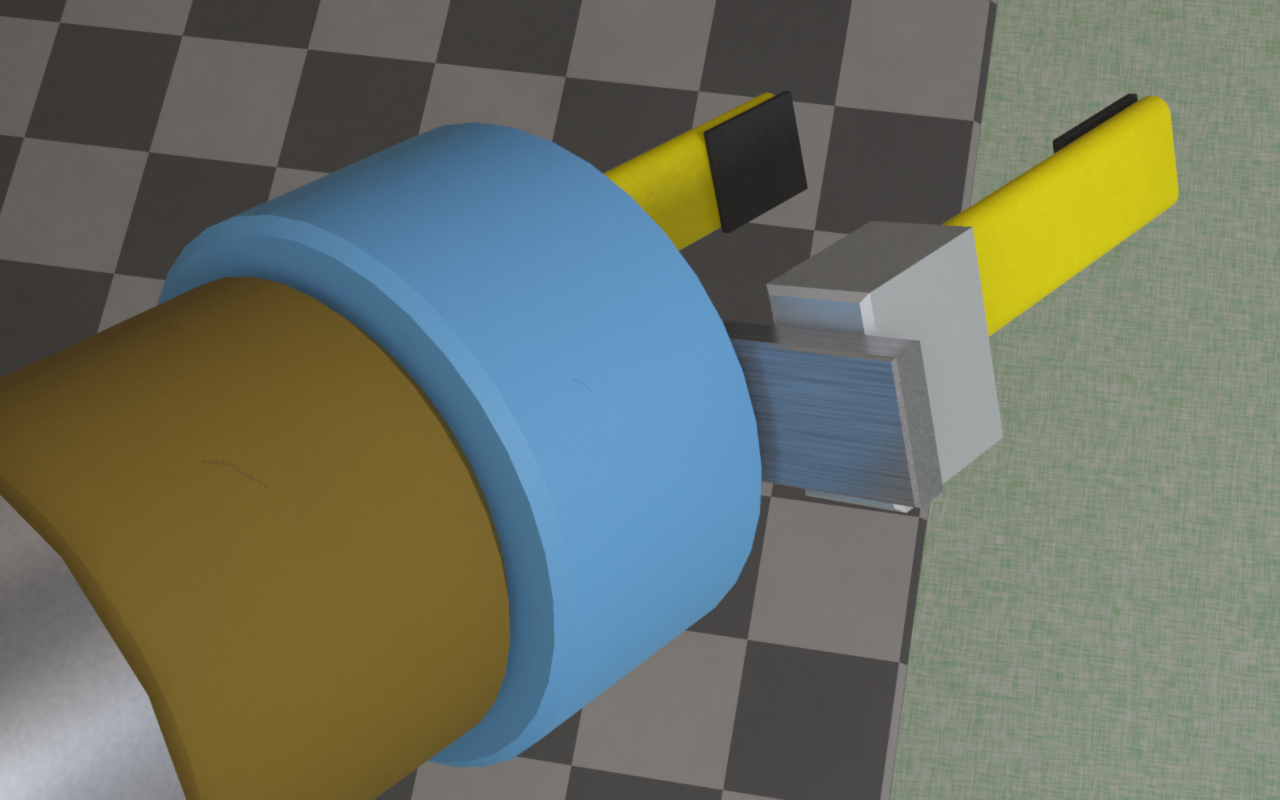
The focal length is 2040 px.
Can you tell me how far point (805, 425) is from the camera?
0.253 meters

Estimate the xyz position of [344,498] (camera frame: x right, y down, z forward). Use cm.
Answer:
(-3.2, 1.1, 22.0)

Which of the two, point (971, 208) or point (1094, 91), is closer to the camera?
point (971, 208)

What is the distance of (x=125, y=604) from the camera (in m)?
0.201

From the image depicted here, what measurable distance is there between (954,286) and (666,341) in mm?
40

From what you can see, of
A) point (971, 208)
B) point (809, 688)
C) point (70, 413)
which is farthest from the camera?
point (809, 688)

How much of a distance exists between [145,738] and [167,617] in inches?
0.50

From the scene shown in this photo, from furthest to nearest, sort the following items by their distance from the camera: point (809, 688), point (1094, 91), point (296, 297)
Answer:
point (1094, 91) > point (809, 688) > point (296, 297)

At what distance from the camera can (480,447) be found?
0.232 meters

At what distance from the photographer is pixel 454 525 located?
0.228 m

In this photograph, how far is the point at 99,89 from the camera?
0.692 m

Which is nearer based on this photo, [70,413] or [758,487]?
[70,413]

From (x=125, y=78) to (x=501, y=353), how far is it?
499 millimetres

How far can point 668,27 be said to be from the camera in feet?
2.223

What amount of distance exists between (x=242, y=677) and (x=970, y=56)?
0.498 m

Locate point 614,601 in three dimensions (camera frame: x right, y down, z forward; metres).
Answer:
(-0.003, 0.024, 0.242)

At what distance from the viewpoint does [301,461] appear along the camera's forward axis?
0.219 m

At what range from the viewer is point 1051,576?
1.494m

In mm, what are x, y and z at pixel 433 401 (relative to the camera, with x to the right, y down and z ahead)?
(-24, 0, 234)

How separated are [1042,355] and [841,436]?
133.6cm

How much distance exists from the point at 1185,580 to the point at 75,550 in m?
1.363

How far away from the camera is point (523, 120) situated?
0.671 metres
